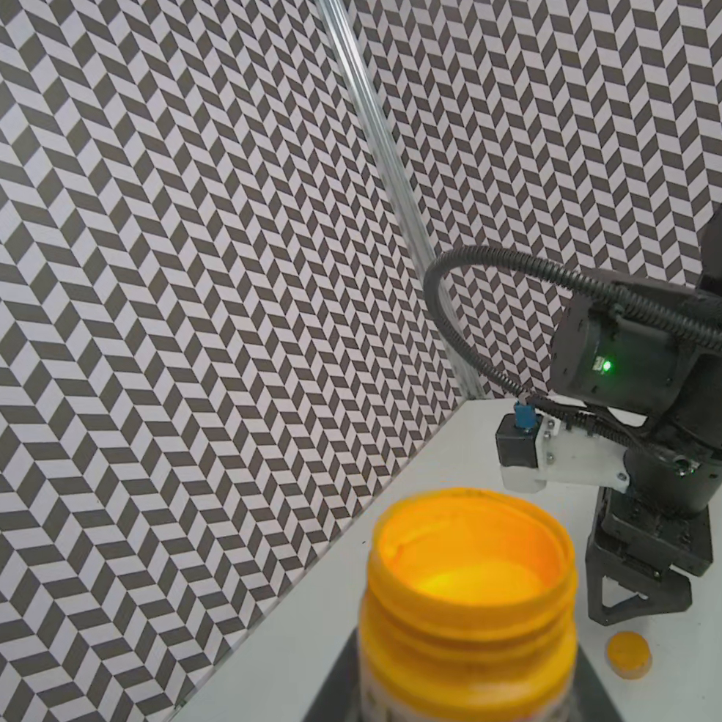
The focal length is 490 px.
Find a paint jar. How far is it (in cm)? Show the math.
Location: (468, 640)
Edge pixels: (359, 626), (574, 626)
Size in pixels = 574 - 359 = 215 px
True size ≈ 3.1 cm
Depth = focal length * true size / size in pixels = 490 * 3.1 / 215 = 7.1 cm
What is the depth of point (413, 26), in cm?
72.7
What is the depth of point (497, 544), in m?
0.076
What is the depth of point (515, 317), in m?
0.852
